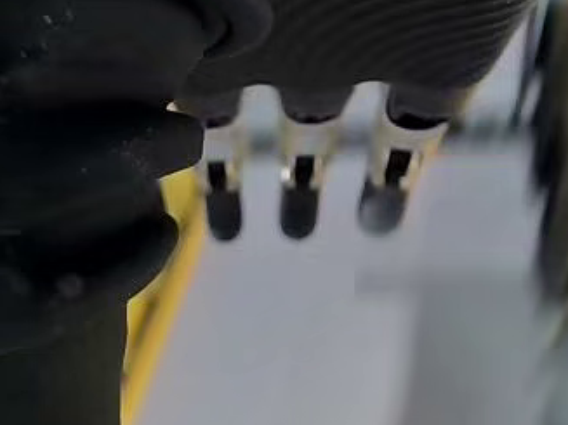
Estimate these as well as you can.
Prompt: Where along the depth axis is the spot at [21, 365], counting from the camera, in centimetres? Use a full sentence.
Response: The spot at [21, 365] lies at roughly 6.1 centimetres from the camera.

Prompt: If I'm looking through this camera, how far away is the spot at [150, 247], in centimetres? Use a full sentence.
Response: Measured from the camera, the spot at [150, 247] is 6.8 centimetres away.

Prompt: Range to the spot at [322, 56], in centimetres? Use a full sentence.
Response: Looking through the camera, the spot at [322, 56] is about 8.9 centimetres away.

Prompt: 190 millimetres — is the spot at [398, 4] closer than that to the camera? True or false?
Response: True.

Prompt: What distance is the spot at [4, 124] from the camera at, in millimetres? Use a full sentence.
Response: The spot at [4, 124] has a depth from the camera of 52 millimetres.

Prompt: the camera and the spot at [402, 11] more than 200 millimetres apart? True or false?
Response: False.

